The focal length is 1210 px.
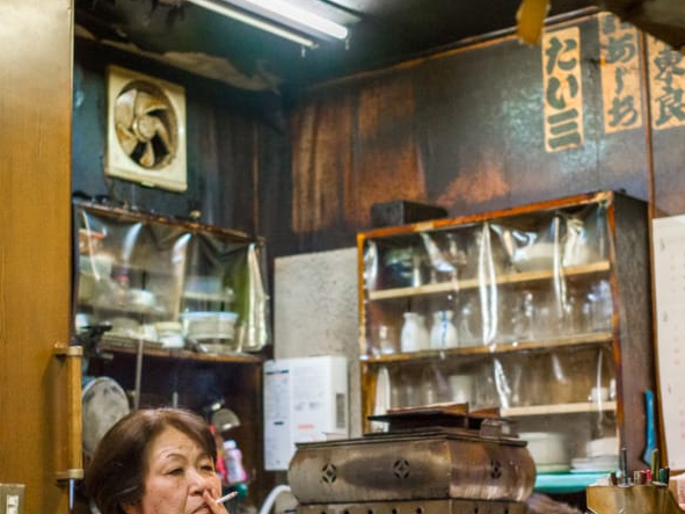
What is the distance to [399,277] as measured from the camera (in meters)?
6.14

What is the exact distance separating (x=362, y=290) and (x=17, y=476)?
8.76ft

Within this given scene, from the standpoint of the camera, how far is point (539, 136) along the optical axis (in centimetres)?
608

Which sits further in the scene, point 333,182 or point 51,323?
point 333,182

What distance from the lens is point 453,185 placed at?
6344mm

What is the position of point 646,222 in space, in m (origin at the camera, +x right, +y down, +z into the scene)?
(1.40, -0.16, 5.60)

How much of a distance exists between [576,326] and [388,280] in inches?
40.3

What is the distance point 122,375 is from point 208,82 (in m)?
1.73

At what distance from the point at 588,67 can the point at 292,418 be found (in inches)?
90.2

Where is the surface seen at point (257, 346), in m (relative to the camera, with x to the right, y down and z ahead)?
(-0.44, 0.46, 6.30)

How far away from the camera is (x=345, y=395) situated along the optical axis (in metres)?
6.23

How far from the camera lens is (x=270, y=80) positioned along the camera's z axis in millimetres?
6786

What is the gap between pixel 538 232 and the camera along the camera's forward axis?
5.77 metres

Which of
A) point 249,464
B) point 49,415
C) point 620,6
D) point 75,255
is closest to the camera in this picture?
point 620,6

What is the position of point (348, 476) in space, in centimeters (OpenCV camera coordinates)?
(2, 67, 366)

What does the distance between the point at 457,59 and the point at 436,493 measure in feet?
11.2

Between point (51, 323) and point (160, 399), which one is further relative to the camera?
point (160, 399)

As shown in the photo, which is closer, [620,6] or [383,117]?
[620,6]

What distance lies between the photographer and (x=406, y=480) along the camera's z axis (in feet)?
11.6

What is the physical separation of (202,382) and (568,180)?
6.99 ft

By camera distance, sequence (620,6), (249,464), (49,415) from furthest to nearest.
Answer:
(249,464) → (49,415) → (620,6)

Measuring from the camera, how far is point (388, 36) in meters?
6.29

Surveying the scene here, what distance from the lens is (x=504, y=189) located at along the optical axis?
20.2ft
